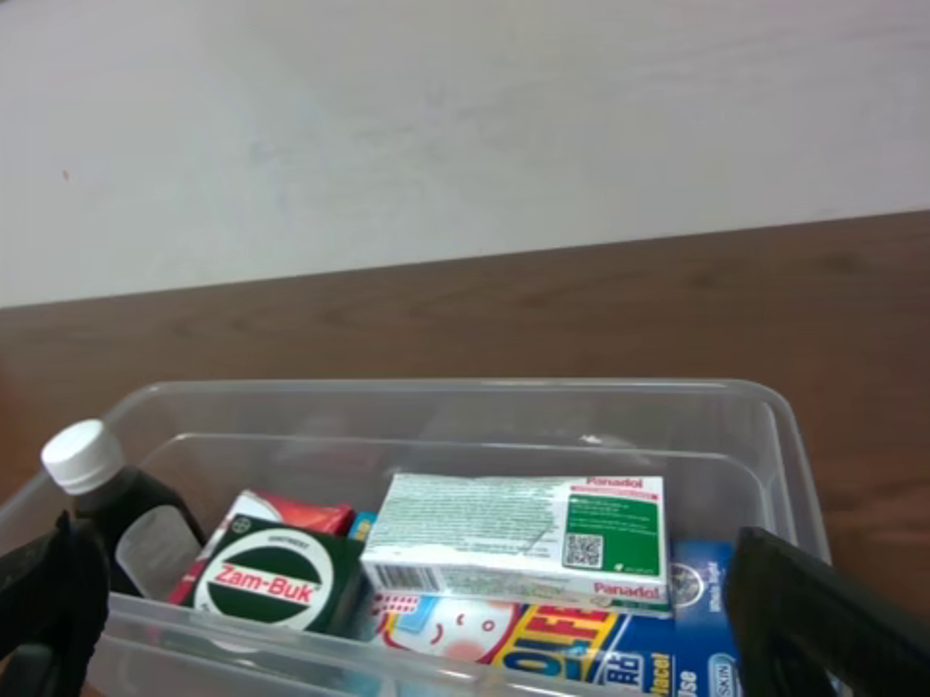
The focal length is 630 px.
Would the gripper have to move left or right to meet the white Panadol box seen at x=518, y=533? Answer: Right
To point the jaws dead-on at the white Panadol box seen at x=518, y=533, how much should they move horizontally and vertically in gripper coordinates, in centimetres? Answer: Right by 3.9 cm, down by 9.6 cm
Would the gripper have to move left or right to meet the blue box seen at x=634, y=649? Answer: Right
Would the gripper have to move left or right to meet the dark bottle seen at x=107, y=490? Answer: Left
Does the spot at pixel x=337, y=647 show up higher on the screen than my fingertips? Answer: No
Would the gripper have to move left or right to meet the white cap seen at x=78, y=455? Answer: Left
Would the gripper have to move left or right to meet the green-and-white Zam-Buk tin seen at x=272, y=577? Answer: Left
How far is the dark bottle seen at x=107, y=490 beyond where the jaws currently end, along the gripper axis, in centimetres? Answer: 15.6 cm
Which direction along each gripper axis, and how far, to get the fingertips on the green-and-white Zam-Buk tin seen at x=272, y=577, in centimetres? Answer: Left by 5.8 cm, down by 11.8 cm, forward by 11.8 cm
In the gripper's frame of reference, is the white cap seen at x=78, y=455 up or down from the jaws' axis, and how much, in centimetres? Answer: Down by 8.4 cm
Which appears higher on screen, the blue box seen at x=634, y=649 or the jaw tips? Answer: The jaw tips
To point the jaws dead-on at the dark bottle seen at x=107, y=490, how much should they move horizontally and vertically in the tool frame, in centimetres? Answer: Left by 13.9 cm, down by 10.5 cm
